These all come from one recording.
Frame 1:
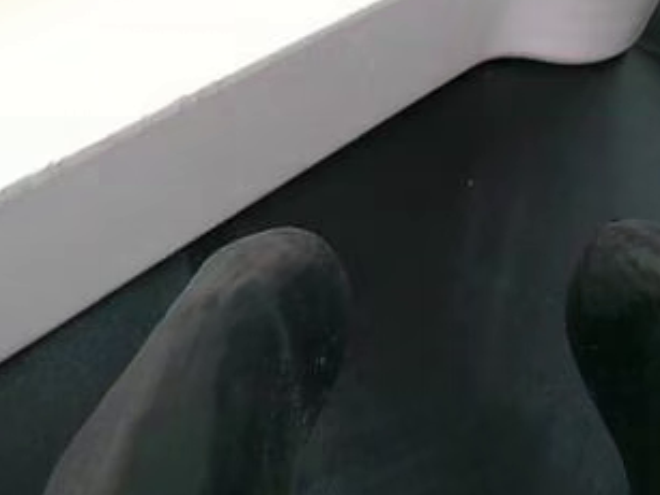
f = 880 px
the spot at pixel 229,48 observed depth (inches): 5
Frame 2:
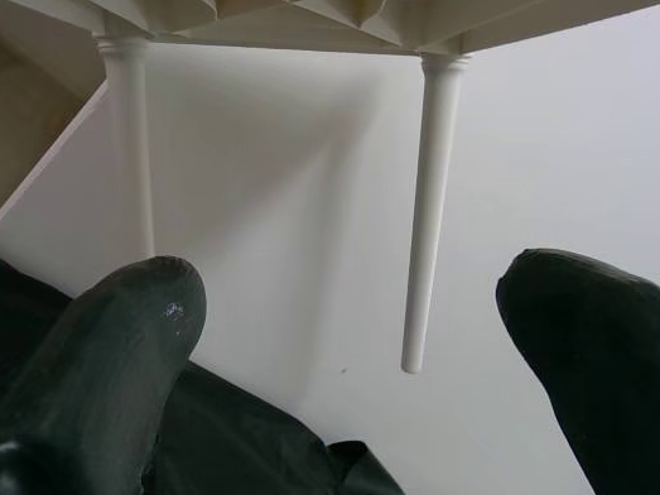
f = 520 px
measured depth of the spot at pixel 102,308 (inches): 3
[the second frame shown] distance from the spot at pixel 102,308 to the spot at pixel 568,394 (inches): 3
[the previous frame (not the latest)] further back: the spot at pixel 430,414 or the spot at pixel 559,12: spot at pixel 559,12
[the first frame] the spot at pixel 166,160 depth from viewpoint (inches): 5
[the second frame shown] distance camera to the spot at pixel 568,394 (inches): 3
